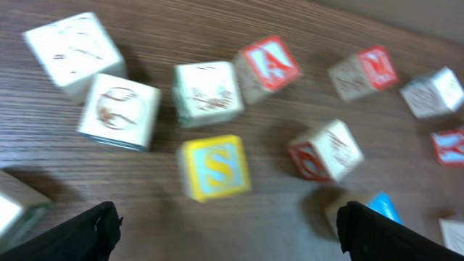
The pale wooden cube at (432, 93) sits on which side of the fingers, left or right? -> Should be right.
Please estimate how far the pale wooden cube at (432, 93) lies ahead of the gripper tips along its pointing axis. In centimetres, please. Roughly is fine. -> Around 14 cm forward.
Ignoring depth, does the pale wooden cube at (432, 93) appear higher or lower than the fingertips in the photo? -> The pale wooden cube at (432, 93) is higher in the photo.
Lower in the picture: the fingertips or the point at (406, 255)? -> In the picture, the point at (406, 255) appears lower than the fingertips.
